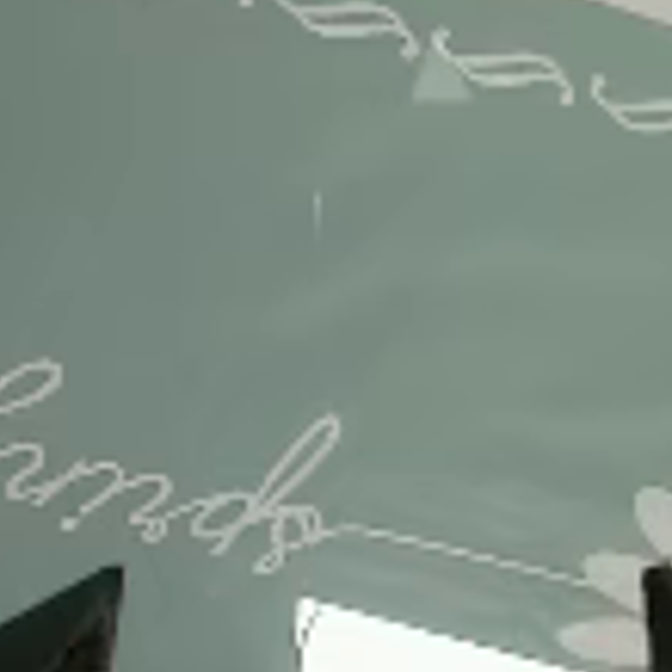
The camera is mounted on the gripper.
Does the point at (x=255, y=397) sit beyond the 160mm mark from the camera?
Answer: yes
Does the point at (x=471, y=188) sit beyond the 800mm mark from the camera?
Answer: no
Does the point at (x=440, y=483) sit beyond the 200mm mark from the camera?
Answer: yes
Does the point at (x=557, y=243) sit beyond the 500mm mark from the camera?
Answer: no
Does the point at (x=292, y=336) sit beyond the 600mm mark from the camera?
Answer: no
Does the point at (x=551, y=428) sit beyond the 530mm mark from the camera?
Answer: no
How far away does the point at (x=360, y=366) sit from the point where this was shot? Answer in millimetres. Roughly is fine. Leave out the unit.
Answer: 328
